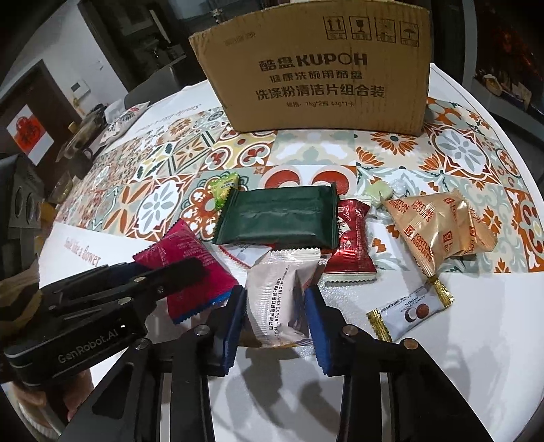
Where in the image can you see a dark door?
(37, 112)

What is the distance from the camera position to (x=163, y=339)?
0.476 feet

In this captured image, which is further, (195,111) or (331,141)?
(195,111)

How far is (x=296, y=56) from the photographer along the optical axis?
14.0 centimetres

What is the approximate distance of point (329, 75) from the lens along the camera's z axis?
151 mm

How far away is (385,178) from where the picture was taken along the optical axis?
6.41 inches

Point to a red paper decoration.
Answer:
(29, 133)

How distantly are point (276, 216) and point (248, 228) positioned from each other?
0.022 m

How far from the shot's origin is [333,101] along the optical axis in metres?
0.177

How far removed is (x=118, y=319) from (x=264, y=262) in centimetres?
9.2

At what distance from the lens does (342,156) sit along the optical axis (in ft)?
0.618

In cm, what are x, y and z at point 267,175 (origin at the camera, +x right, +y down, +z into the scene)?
(-0.8, -5.8, 20.1)

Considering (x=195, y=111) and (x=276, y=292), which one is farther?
(x=195, y=111)

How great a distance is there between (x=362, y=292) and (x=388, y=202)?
63 mm

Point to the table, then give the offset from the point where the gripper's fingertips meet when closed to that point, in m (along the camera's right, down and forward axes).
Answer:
[337, 390], offset (0.037, 0.060, -0.031)

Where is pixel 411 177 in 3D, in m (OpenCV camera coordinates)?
(0.123, -0.051, 0.156)

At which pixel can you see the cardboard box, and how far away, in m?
(316, 68), 0.147 m

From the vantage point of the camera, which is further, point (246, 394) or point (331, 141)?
point (331, 141)

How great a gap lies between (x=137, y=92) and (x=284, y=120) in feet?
3.164

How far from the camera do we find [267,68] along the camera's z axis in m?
0.158

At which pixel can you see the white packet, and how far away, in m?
[279,299], 0.106 m

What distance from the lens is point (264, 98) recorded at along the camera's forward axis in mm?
195
